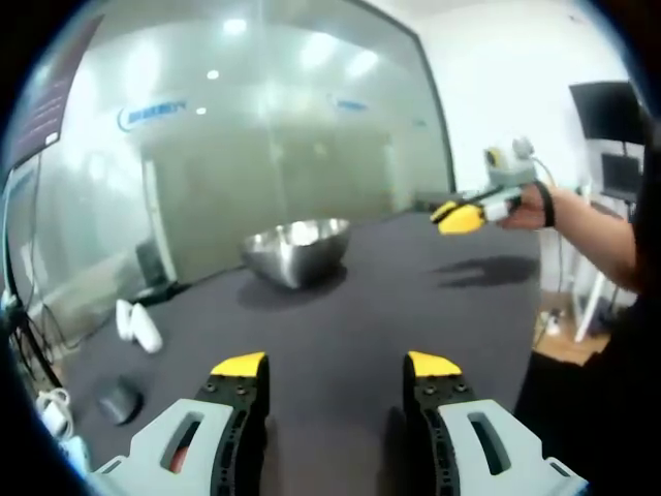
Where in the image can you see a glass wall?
(258, 134)

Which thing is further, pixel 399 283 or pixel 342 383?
pixel 399 283

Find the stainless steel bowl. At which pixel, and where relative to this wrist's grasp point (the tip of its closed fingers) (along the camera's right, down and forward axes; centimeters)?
[297,250], offset (-4.8, -5.1, 15.9)

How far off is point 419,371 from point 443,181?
144.8 cm

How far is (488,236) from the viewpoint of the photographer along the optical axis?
1.437 ft

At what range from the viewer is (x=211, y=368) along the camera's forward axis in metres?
0.19

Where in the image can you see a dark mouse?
[119, 398]

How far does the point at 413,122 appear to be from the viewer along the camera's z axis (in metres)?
1.04

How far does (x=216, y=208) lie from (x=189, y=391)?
0.56 metres

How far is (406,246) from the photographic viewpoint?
0.48 meters

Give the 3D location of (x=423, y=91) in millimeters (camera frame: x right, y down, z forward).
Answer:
(570, -1046, 1066)

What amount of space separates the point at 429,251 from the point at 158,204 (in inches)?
28.45

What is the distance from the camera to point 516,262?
0.928ft

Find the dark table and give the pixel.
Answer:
(413, 310)

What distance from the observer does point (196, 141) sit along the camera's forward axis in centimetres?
49.9

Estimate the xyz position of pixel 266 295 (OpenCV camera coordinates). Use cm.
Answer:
(-11.8, 7.4, 35.2)

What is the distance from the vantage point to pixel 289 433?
0.377 ft

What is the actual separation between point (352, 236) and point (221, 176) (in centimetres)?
44.9

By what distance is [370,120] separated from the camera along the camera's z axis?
2.850 ft

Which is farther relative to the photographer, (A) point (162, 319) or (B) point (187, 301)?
(B) point (187, 301)

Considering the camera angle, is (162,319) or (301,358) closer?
(301,358)
